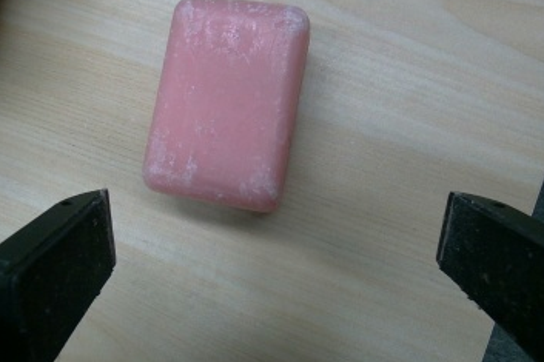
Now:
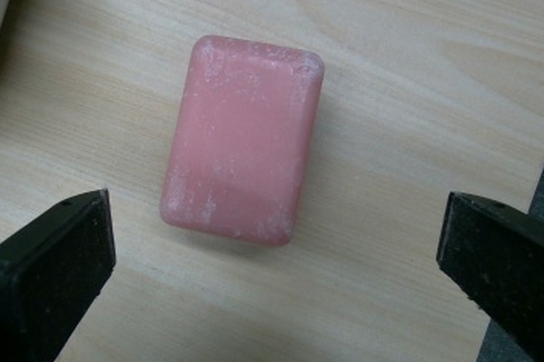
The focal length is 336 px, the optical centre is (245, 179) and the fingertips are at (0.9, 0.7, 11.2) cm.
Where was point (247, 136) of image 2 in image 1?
[228, 94]
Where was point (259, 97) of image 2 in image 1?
[240, 54]
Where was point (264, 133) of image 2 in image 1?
[245, 90]
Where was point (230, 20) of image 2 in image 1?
out of view
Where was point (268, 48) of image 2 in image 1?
[249, 4]
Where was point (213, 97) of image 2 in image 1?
[193, 57]
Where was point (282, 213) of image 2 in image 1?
[265, 172]
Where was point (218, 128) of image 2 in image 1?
[198, 88]
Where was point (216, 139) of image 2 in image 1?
[196, 99]
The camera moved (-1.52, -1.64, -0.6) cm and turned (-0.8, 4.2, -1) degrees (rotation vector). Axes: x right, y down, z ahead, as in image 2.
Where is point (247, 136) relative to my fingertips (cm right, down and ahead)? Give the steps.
Same point in image 1: (228, 94)
Lens distortion: small
Without the rotation = (228, 94) rotated by (0.8, -4.2, 1) degrees = (205, 88)
Disparity in y = 88 - 136 = -48 px
Pixels from centre = 88 - 179 = -91 px
Depth = (focal length · move down - pixels from centre · move ahead) / disparity = (336 · (-1.64) - (-91) · (-0.6)) / (-48) = (-551.04 - 54.6) / (-48) = -605.64 / (-48) = 12.6 cm
Right of the camera = (x - centre x) · depth / focal length = (247 - 245) · 12.6 / 336 = 0.1 cm
Down from the camera = (y - centre y) · depth / focal length = (136 - 179) · 12.6 / 336 = -1.6 cm
From the fingertips = (right, down, depth) - fingertips = (0.1, -1.6, 12.6) - (0.9, 0.7, 11.2) = (-0.8, -2.3, 1.4) cm
Between the fingers? no
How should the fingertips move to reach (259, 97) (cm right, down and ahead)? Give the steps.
Same point in image 1: (240, 54)
Lens distortion: small
Without the rotation = (240, 54) rotated by (0.8, -4.2, 1) degrees = (217, 48)
Disparity in y = 48 - 97 = -49 px
Pixels from centre = 48 - 179 = -131 px
Depth = (focal length · move down - pixels from centre · move ahead) / disparity = (336 · (-1.64) - (-131) · (-0.6)) / (-49) = (-551.04 - 78.6) / (-49) = -629.64 / (-49) = 12.8 cm
Right of the camera = (x - centre x) · depth / focal length = (259 - 245) · 12.8 / 336 = 0.5 cm
Down from the camera = (y - centre y) · depth / focal length = (97 - 179) · 12.8 / 336 = -3.1 cm
From the fingertips = (right, down, depth) - fingertips = (0.5, -3.1, 12.8) - (0.9, 0.7, 11.2) = (-0.4, -3.8, 1.6) cm
Between the fingers? no
